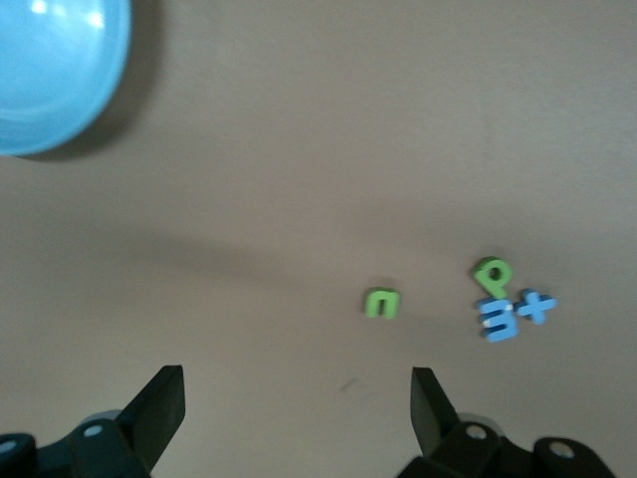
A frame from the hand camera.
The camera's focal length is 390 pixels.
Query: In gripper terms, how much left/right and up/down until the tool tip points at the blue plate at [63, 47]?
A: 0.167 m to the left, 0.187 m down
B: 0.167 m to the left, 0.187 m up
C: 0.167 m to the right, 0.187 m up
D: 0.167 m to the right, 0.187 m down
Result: B
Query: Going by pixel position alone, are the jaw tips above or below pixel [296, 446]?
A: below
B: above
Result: B
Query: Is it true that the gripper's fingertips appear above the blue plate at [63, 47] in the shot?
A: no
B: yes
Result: A
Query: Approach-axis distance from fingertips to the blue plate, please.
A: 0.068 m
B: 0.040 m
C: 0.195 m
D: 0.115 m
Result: D
